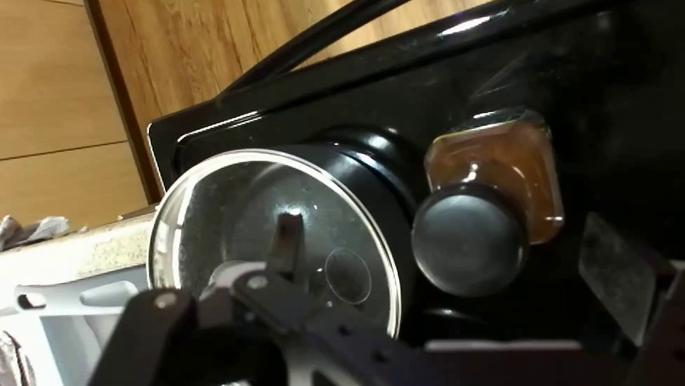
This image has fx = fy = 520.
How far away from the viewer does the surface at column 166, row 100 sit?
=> 160cm from the camera.
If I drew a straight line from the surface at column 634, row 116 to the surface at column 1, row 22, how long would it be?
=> Roughly 142cm in a straight line.
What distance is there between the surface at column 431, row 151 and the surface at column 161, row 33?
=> roughly 149cm
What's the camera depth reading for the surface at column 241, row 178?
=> Close to 39cm.
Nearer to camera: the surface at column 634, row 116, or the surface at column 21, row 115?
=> The surface at column 634, row 116.
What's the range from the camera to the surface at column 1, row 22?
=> Depth: 126cm.
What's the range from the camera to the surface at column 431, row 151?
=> The depth is 27cm.
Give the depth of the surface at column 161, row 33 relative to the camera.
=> Roughly 155cm from the viewpoint.
